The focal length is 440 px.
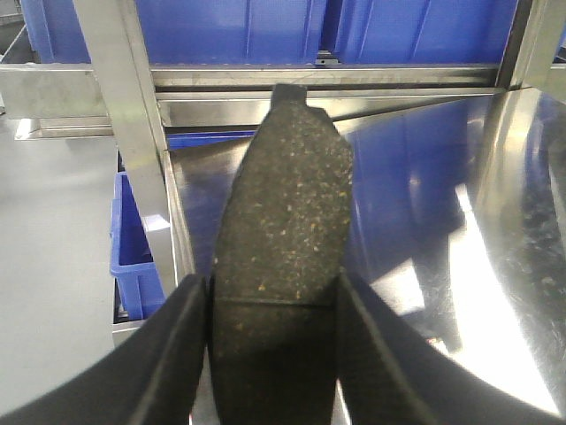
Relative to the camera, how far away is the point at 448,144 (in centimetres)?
59.2

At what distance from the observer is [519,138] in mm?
596

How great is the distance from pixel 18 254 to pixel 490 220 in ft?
5.577

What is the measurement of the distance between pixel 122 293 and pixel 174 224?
1.479ft

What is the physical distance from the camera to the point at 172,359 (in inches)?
3.21

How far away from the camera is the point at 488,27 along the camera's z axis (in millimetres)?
747

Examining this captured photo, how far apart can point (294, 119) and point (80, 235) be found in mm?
1789

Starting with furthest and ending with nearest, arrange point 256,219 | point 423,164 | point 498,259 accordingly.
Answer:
point 423,164
point 498,259
point 256,219

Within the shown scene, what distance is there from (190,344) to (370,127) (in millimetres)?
580

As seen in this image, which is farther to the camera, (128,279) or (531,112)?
(128,279)

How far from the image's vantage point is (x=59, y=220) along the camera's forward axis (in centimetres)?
181.2

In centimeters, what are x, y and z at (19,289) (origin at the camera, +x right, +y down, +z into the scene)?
(-87.1, 32.7, 151.6)

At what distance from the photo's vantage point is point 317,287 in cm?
11.5

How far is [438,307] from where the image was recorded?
374 mm

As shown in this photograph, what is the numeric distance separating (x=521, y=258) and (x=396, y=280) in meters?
0.124

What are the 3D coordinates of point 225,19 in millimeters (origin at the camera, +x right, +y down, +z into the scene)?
(-74, -268, 674)

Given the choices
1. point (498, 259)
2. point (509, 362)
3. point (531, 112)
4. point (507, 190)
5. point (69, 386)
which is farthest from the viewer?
point (531, 112)

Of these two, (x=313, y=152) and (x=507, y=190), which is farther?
(x=507, y=190)

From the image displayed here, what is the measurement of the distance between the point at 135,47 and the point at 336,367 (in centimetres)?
50.3

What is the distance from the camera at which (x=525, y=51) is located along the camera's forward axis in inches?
26.99

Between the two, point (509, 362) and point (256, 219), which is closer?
point (256, 219)

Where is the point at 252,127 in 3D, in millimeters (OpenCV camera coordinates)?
(-31, -100, 651)

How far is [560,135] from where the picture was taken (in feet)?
1.958
